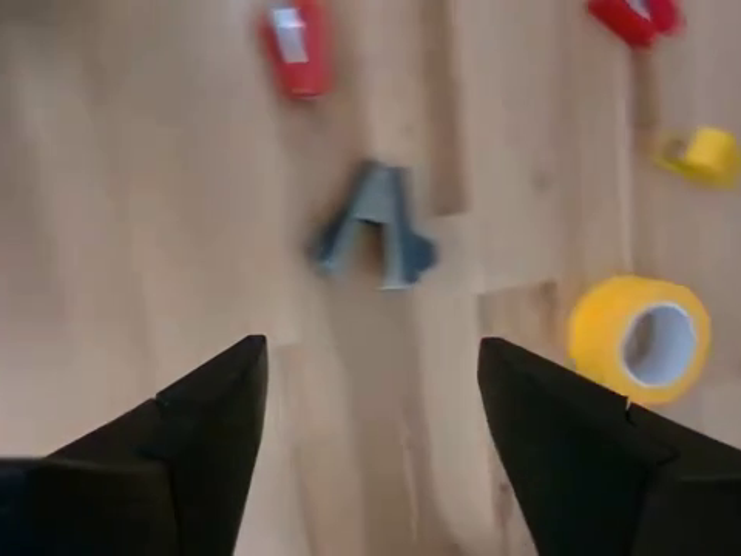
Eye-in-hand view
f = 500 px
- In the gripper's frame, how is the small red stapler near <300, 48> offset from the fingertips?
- Left by 0.9 in, up by 3.0 in and forward by 4.9 in
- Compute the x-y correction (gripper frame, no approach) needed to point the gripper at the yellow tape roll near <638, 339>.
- Right by 5.6 in and down by 2.2 in
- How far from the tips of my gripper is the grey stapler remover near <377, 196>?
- 4.7 in
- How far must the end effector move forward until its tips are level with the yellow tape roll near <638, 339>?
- 5.0 in
